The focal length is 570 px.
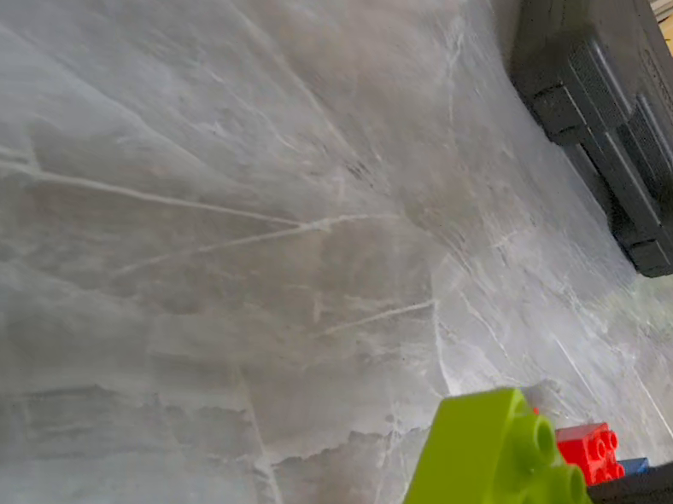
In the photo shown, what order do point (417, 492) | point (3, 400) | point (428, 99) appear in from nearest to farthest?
1. point (417, 492)
2. point (3, 400)
3. point (428, 99)

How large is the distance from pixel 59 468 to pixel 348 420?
86 mm

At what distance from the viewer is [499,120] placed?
34.8 cm

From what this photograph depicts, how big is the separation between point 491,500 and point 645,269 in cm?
42.1

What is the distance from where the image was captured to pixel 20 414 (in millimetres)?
155

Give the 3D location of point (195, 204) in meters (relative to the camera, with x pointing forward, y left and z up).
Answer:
(0.198, 0.039, 0.013)

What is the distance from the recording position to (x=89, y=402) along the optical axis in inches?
6.43

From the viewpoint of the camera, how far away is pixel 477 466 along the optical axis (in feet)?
0.331

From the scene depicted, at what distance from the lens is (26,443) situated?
154mm

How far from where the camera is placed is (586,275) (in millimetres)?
383

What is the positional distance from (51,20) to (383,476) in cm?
16.2

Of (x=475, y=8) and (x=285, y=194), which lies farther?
(x=475, y=8)

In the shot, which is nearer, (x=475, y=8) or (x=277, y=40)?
(x=277, y=40)

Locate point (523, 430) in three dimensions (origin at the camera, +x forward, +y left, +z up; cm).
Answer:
(10.5, -3.6, -3.2)

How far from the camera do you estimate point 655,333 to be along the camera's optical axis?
0.455 meters

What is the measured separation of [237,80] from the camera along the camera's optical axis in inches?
8.77

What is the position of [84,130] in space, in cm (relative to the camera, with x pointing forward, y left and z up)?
(18.4, 6.1, 2.9)

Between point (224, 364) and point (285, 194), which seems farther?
point (285, 194)

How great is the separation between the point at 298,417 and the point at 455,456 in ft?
0.325

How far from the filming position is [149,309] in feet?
0.589

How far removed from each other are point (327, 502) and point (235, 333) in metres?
0.060

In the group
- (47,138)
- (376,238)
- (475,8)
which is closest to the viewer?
(47,138)

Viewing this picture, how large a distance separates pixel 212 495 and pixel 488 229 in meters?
0.192
